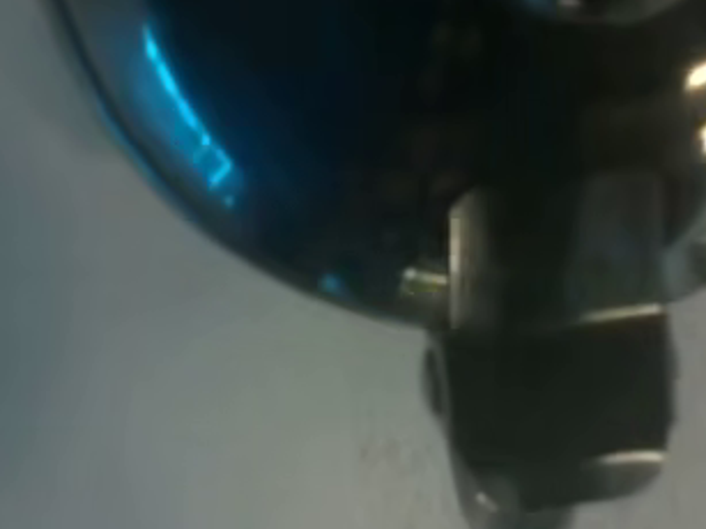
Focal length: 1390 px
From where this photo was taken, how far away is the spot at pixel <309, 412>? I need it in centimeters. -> The spot at pixel <309, 412> appears at a camera distance of 21.9 cm.
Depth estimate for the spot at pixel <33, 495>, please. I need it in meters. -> The range from the camera to the spot at pixel <33, 495> is 0.222 m.
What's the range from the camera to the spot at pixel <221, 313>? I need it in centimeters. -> The spot at pixel <221, 313> appears at a camera distance of 21.4 cm.
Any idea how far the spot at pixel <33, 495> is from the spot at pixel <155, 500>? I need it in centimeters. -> The distance separating the spot at pixel <33, 495> and the spot at pixel <155, 500> is roughly 1.9 cm.
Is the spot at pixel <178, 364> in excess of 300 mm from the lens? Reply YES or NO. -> NO
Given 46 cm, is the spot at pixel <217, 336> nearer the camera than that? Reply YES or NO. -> YES
